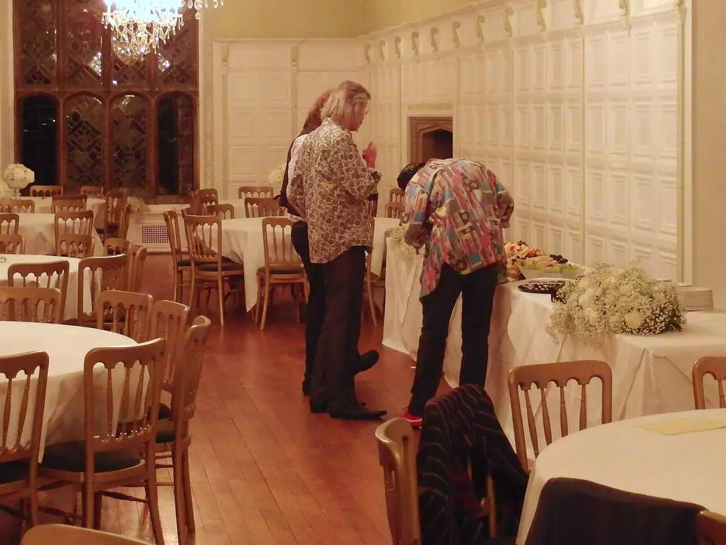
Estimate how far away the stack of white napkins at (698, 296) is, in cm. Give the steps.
Edge pixels: (679, 298), (713, 298)
True size ~ 18.5 cm
Apparent size = 713 - 679 = 34 px
Focal length ~ 1120 px
Depth = focal length * true size / apparent size = 1120 * 18.5 / 34 = 609.4 cm
